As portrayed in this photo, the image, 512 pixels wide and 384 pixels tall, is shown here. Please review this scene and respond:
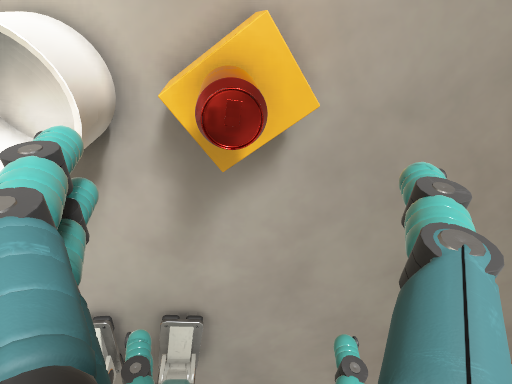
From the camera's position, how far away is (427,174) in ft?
0.384

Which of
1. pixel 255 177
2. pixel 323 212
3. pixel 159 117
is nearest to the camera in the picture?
pixel 159 117

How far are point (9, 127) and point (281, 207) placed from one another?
18.00 inches

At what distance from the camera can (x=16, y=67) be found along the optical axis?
40.8 centimetres

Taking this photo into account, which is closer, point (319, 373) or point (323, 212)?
point (323, 212)

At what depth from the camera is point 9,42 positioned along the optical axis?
39.3 cm

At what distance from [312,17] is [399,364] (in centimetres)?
46.5

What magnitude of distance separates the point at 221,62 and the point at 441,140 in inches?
17.11

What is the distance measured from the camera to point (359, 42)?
44.5cm

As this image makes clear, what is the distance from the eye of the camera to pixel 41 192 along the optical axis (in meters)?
0.077

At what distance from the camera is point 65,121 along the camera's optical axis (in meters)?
0.451

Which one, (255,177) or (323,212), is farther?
(323,212)

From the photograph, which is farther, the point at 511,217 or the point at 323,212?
the point at 511,217

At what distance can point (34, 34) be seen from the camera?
1.022 ft

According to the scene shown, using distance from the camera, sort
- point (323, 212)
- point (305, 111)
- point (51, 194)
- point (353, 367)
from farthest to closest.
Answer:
1. point (323, 212)
2. point (305, 111)
3. point (353, 367)
4. point (51, 194)

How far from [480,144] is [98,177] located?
69.8 cm

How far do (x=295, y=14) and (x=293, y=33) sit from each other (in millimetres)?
24

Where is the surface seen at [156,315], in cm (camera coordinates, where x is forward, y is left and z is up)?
(69.5, 23.3, -29.0)

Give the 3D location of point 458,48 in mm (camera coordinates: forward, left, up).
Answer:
(466, -319, 226)

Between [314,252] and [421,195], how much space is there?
56.5 cm

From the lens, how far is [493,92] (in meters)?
0.510

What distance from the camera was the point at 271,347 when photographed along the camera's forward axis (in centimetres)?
81.0

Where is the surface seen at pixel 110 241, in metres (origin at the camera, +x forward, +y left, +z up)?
(0.575, 0.283, -0.096)
